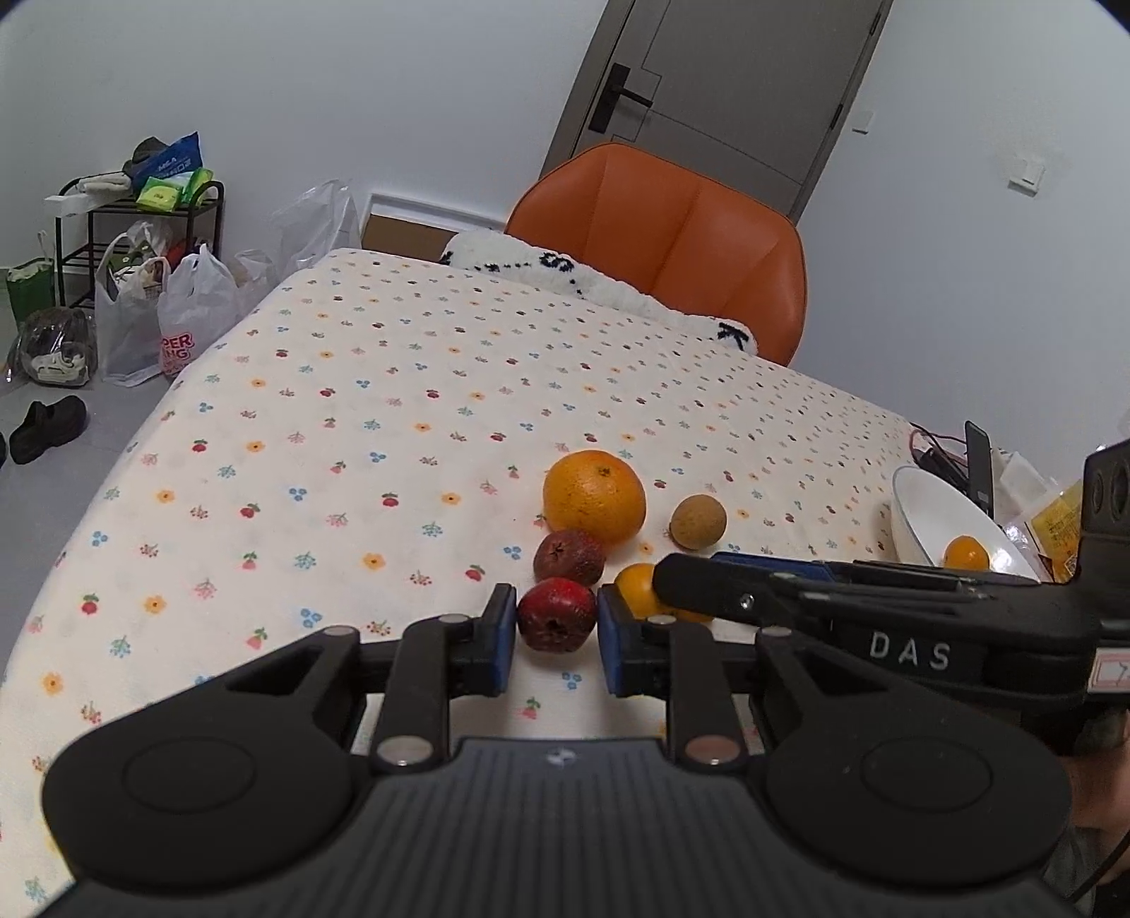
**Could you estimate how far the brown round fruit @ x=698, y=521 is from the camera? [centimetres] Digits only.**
23.4

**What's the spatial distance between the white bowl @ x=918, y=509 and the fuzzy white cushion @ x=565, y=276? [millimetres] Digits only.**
540

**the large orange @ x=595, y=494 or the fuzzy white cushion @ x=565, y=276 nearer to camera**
large orange

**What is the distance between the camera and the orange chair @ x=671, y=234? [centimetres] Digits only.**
77.1

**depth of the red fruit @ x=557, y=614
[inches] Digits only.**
5.6

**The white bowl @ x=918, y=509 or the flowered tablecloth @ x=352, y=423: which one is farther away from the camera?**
white bowl

